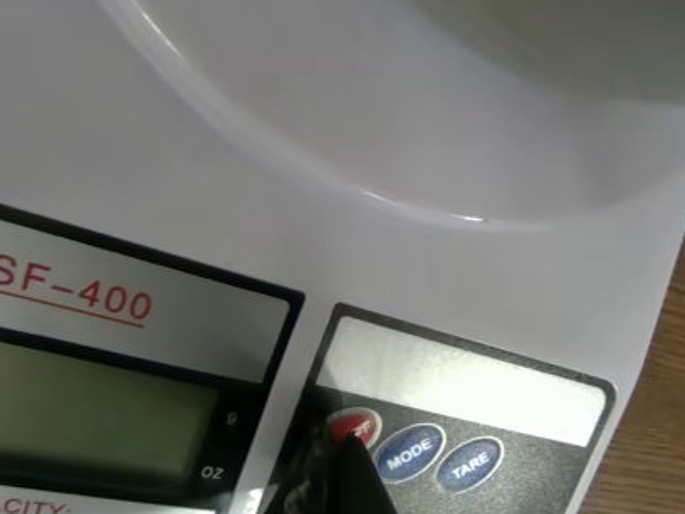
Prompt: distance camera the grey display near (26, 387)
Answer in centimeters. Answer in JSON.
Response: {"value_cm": 8.2}

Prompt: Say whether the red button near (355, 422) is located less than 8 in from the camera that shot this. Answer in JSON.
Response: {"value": true}

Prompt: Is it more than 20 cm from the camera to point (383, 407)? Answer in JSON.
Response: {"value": false}

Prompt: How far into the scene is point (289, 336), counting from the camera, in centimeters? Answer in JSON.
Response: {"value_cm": 9.3}

